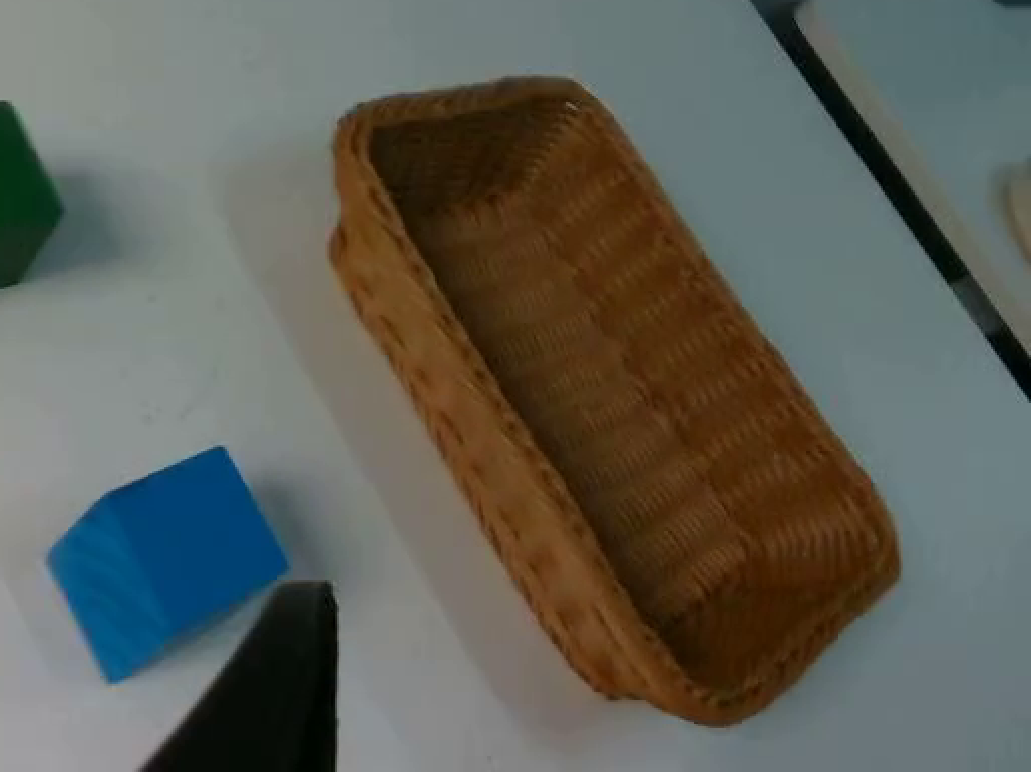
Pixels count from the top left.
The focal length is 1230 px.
If a pointer landed on the blue cube at (173, 546) when it was meant for the basket weave, which direction would correct it, right or left?
[A] left
[B] right
B
Would the basket weave take up less room on the table than the blue cube at (173, 546)?
[A] no
[B] yes
A
To pass between the blue cube at (173, 546) and the basket weave without going around either, which side of the basket weave should the fingers skim past, left or right?
[A] right
[B] left
B
If a label said the blue cube at (173, 546) is longer than the basket weave, would the label be inaccurate?
[A] yes
[B] no
A
